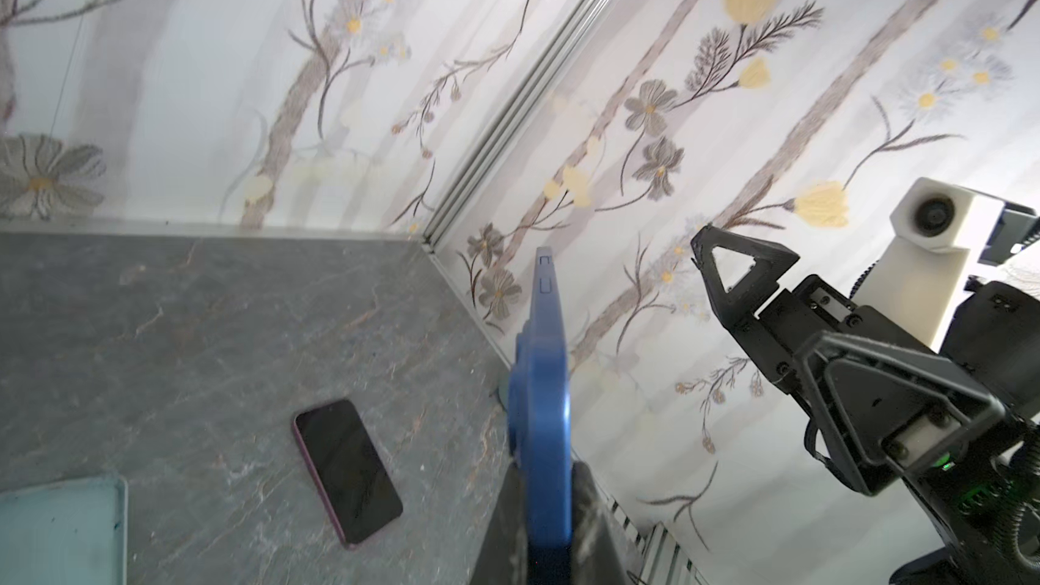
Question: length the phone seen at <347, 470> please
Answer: 14.3 centimeters

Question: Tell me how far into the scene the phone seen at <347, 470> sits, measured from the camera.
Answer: 44.9 centimeters

